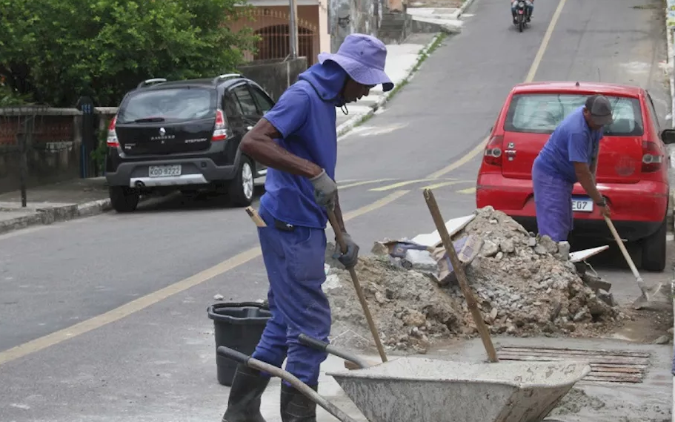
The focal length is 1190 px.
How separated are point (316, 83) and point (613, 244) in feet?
23.4

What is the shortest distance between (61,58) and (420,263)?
13.2 meters

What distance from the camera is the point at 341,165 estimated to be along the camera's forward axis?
23.3m

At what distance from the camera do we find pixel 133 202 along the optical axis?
1736 cm

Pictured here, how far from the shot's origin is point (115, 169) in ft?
55.0

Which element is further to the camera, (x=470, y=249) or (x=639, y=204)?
(x=639, y=204)

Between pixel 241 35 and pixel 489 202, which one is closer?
pixel 489 202

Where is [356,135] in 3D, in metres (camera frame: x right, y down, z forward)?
(0.46, -1.80, 28.24)

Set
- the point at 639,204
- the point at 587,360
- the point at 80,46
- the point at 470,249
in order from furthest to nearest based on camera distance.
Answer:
the point at 80,46
the point at 639,204
the point at 470,249
the point at 587,360

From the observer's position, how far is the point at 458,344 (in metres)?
8.36

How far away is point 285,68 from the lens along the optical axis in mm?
31854

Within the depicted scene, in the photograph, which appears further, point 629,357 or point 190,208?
point 190,208

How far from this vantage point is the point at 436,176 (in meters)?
20.7

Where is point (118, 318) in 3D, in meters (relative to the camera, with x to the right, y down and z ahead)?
(-1.63, 0.80, 8.96)

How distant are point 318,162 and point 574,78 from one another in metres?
26.7

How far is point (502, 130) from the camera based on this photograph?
451 inches

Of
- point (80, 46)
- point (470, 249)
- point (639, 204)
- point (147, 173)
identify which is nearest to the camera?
point (470, 249)

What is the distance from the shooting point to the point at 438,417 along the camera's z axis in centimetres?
469

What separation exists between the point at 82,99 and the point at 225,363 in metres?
14.5

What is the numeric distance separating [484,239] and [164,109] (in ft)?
27.8

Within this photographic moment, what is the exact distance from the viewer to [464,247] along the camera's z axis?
917cm

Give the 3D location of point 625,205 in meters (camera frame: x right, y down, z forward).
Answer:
(2.70, -0.05, 11.02)

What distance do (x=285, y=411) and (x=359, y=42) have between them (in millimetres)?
1803
